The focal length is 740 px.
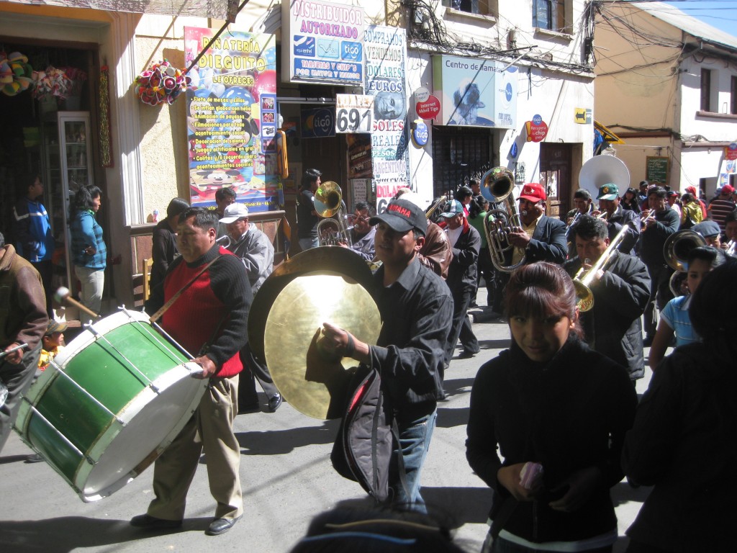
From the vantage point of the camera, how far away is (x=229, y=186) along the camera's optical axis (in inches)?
398

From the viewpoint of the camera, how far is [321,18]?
449 inches

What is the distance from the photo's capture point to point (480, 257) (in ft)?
33.6

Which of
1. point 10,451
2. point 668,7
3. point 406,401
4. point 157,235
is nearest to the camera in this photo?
point 406,401

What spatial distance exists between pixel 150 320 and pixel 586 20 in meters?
17.3

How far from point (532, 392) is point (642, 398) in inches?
12.7

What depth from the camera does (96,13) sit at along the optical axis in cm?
842

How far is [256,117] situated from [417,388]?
789cm

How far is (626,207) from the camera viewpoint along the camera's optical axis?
15984 millimetres

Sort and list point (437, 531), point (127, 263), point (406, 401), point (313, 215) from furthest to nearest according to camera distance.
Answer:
point (313, 215), point (127, 263), point (406, 401), point (437, 531)

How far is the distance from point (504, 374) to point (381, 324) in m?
0.83

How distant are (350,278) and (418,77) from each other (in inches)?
441

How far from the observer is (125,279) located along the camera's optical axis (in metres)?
8.95

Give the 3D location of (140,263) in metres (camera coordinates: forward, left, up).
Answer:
(8.96, 2.75, 0.16)

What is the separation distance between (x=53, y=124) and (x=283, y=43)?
3.68m

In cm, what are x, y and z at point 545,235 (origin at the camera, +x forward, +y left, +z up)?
(641, -152, 35)

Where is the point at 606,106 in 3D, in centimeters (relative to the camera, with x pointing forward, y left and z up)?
(2566, -821, 587)

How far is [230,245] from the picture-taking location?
662cm

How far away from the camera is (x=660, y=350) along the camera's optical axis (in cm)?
384

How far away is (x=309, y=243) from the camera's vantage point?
10578mm

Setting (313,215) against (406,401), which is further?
(313,215)

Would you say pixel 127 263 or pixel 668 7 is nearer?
pixel 127 263

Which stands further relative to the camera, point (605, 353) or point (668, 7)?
point (668, 7)
